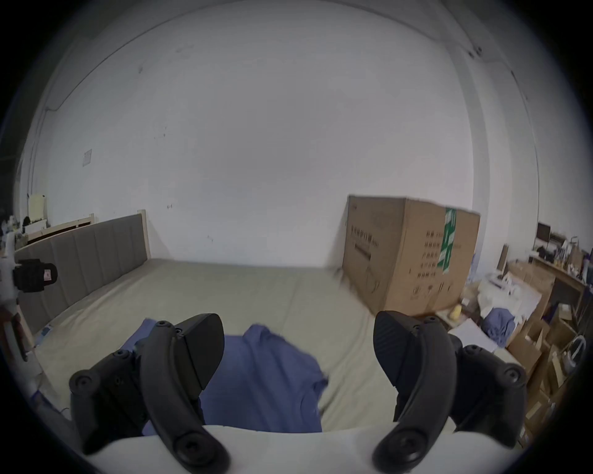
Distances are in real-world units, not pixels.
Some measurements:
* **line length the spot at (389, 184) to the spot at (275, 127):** 34.8 inches.
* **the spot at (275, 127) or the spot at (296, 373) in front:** The spot at (296, 373).
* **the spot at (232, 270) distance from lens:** 41.5 inches.
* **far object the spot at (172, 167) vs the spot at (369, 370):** The spot at (172, 167).
